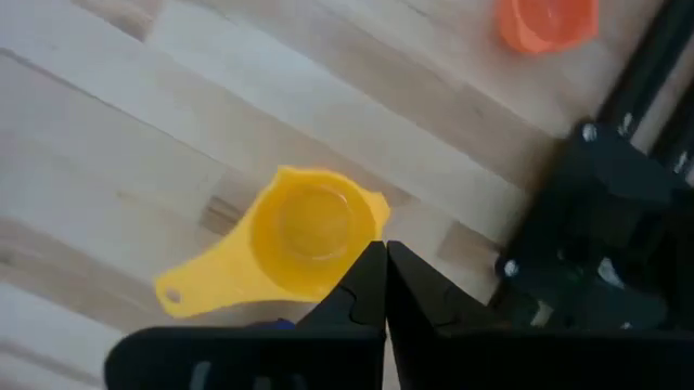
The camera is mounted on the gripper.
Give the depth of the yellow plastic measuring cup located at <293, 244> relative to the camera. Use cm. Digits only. 23.5
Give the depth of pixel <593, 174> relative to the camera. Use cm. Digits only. 24.3
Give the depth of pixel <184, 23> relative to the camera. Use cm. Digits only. 21.7
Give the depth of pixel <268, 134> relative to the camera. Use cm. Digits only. 23.3
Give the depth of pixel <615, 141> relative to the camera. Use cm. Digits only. 24.7
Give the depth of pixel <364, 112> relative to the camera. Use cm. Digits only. 24.0
